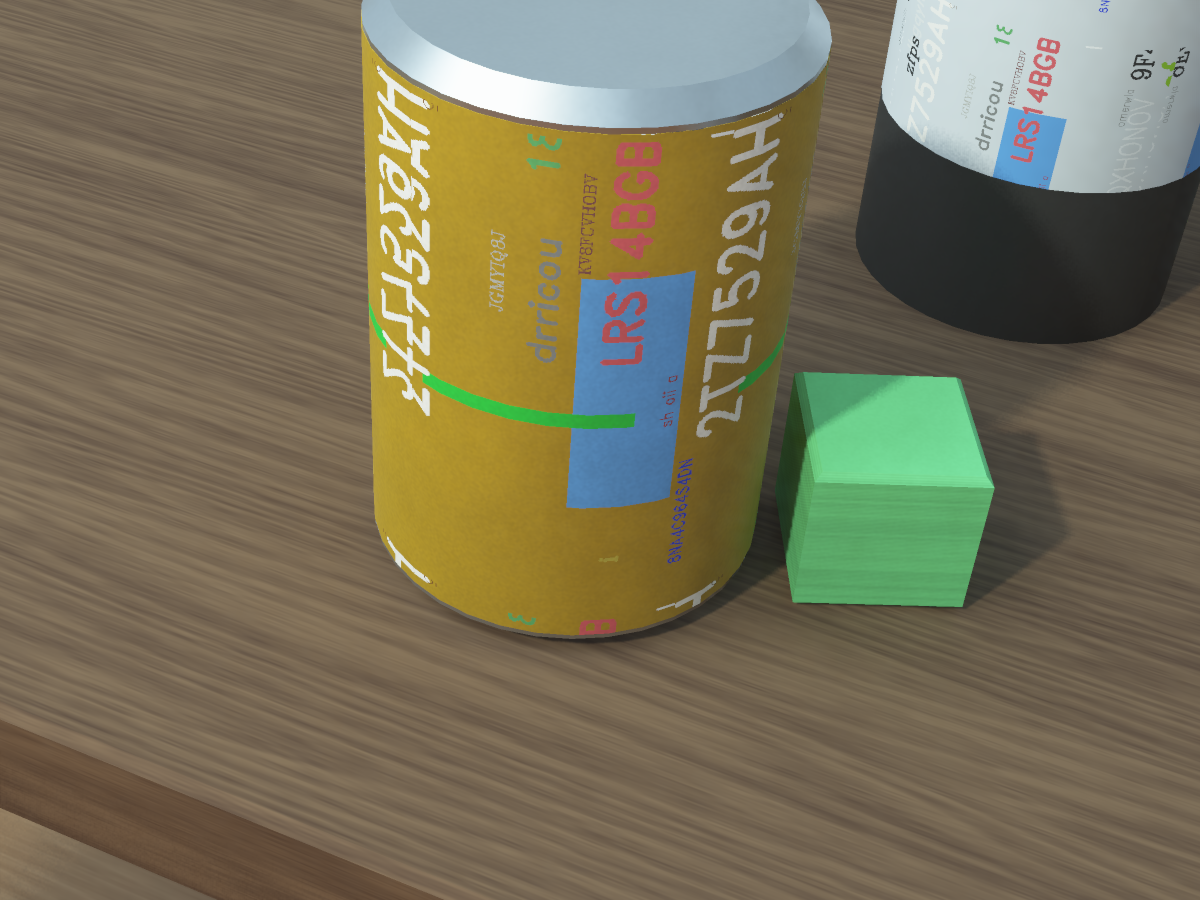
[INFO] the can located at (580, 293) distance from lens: 260 mm
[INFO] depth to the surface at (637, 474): 284 mm
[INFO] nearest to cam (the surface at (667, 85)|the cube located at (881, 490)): The surface at (667, 85)
